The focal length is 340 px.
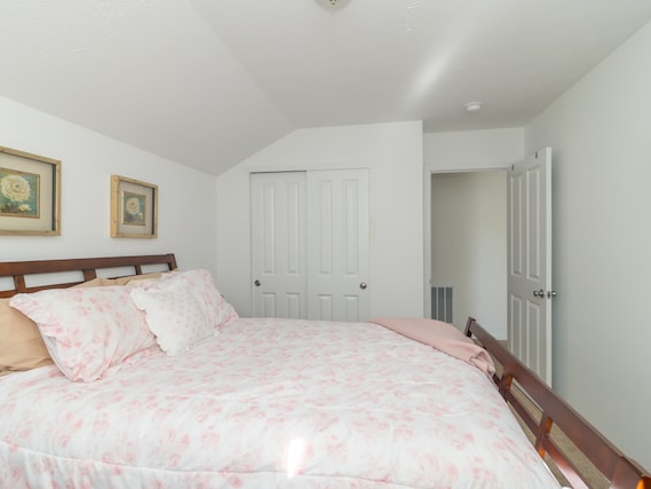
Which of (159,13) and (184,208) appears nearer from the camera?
(159,13)

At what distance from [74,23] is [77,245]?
3.77 feet

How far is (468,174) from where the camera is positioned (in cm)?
470

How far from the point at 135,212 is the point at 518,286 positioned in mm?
3274

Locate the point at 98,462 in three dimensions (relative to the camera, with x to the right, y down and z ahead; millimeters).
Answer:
(-730, 700, 1090)

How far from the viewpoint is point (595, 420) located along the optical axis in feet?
7.57

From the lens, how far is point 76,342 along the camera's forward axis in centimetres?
134

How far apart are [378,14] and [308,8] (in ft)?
1.15

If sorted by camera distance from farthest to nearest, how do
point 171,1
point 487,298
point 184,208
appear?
point 487,298, point 184,208, point 171,1

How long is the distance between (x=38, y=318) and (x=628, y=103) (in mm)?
3132

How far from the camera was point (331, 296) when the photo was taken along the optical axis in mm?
3411

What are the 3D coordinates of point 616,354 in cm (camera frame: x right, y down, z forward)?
(178, 67, 210)

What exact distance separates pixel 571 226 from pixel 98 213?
330 cm

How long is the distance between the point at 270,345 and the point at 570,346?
2300 millimetres

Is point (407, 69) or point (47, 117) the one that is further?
point (407, 69)

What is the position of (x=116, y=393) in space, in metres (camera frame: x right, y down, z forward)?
(-0.76, 0.54, 1.24)

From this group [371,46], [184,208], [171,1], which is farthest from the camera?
[184,208]

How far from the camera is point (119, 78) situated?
1819 mm

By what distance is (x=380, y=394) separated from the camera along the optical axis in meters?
1.26

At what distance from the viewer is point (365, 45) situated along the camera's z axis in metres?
1.98

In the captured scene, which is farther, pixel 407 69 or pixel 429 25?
pixel 407 69

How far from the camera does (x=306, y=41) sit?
1.94 meters

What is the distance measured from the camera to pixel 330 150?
134 inches
